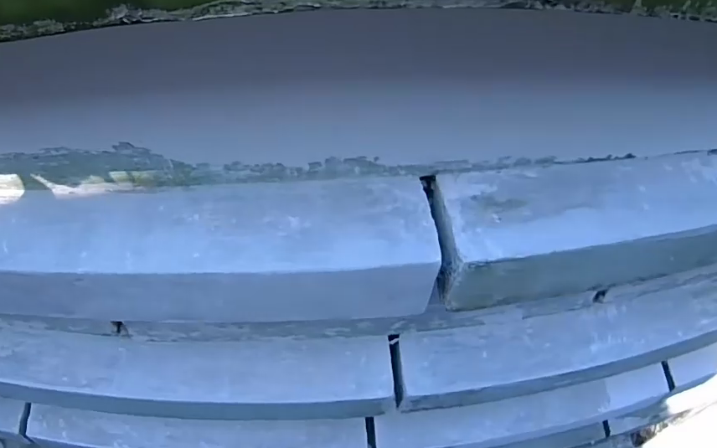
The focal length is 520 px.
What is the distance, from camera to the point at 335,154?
1.297ft

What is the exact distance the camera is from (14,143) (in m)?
0.346

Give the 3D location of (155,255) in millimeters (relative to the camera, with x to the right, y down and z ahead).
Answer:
(-147, 25, 356)

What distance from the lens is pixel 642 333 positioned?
25.34 inches

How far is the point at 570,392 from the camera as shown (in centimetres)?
87.0

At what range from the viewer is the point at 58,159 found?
1.183 feet

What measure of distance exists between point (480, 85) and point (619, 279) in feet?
0.738

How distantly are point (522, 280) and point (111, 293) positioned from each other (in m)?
0.322

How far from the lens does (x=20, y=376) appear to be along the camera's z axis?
536 millimetres

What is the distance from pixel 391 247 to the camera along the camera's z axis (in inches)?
14.76

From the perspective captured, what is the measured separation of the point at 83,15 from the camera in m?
0.179

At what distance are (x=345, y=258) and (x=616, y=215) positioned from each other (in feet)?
0.752

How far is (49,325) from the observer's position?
586mm

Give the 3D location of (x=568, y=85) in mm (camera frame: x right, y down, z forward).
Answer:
(187, -111, 411)

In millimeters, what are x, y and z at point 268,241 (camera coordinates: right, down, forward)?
(-65, 13, 369)
